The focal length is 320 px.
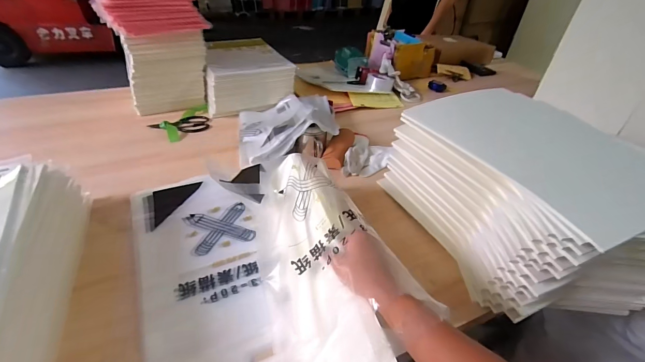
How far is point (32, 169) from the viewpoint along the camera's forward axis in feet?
1.80

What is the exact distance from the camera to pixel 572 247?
0.41 metres

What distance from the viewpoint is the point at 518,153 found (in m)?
0.82

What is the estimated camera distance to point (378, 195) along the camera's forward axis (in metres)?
0.76

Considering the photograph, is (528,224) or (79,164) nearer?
(528,224)

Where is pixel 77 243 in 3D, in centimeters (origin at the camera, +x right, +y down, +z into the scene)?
(-43.5, 11.1, 56.4)

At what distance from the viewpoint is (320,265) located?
1.467 feet

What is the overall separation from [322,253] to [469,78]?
1.29m

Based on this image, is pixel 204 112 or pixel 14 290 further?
pixel 204 112

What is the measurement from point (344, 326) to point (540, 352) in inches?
40.05

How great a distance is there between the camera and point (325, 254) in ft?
1.48

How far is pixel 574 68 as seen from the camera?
1079mm

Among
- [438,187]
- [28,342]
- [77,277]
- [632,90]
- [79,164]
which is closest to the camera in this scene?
[28,342]

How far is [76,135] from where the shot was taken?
35.12 inches

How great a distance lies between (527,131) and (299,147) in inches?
22.55

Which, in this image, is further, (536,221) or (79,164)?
(79,164)

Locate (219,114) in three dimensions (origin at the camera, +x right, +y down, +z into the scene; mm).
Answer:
(-330, -212, 1013)

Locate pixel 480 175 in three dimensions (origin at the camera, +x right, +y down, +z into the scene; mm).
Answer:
(273, -9, 549)

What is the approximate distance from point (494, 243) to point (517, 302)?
0.329 ft

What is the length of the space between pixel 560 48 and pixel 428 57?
45.3 centimetres

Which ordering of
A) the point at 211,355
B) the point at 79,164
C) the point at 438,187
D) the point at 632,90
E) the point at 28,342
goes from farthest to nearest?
1. the point at 632,90
2. the point at 79,164
3. the point at 438,187
4. the point at 211,355
5. the point at 28,342

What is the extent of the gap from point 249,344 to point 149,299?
0.610 feet

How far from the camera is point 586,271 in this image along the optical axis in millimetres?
483
